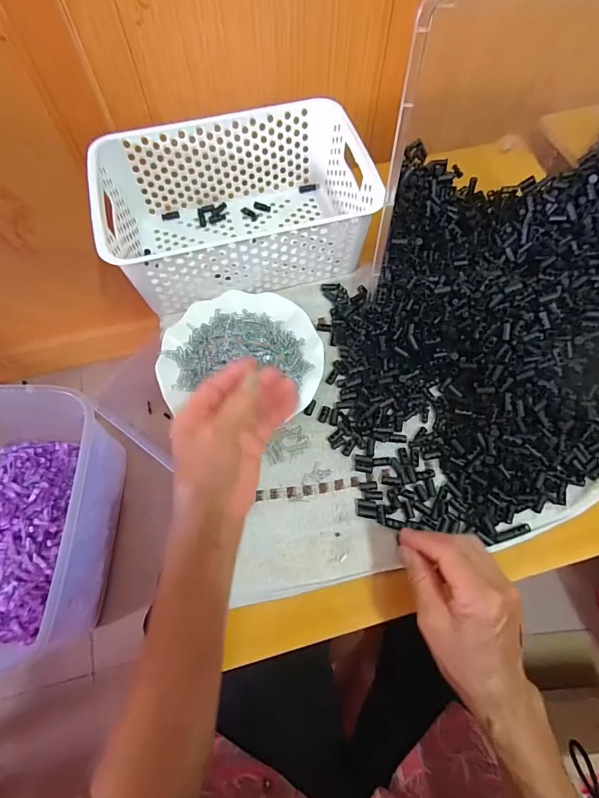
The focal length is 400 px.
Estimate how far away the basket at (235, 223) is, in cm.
50.8
